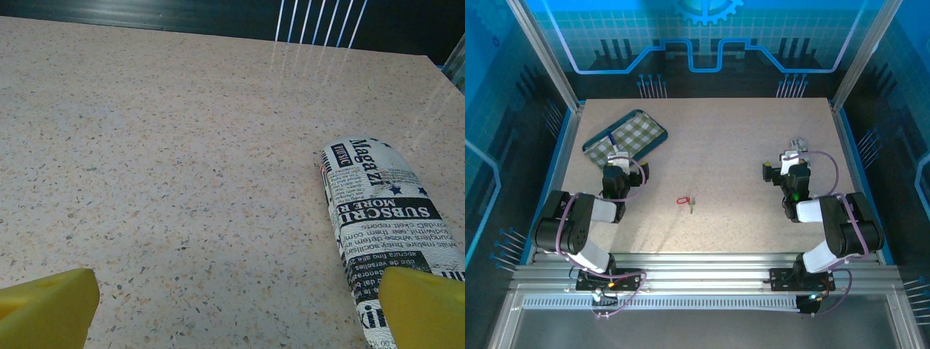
### What's the approach distance from the fingertips to the newsprint-patterned cylinder near <382, 226>, in cm?
6.5 centimeters

### Relative to the gripper, how far over to the left or right is the newsprint-patterned cylinder near <382, 226>, in cm?
8.4 centimeters right

